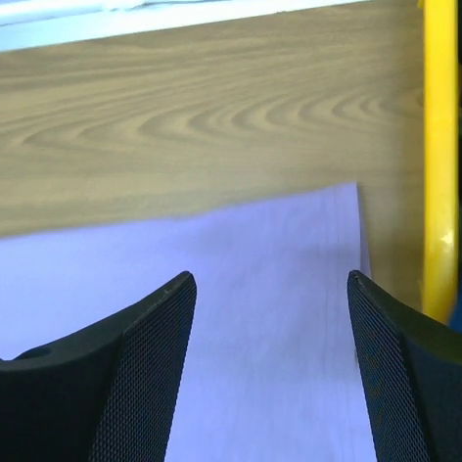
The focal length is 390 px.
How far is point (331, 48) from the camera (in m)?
0.224
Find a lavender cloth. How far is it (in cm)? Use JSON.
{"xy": [272, 386], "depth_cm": 23.2}
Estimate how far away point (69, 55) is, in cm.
25.9
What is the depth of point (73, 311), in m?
0.259
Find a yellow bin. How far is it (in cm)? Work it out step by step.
Position in the image: (433, 85)
Edges: (425, 157), (456, 157)
Span in the image = 456 - 425 = 31 px
True span ≈ 1.2 cm
Distance from the camera = focal length * true span / span in the image = 390 * 1.2 / 31 = 15.1 cm
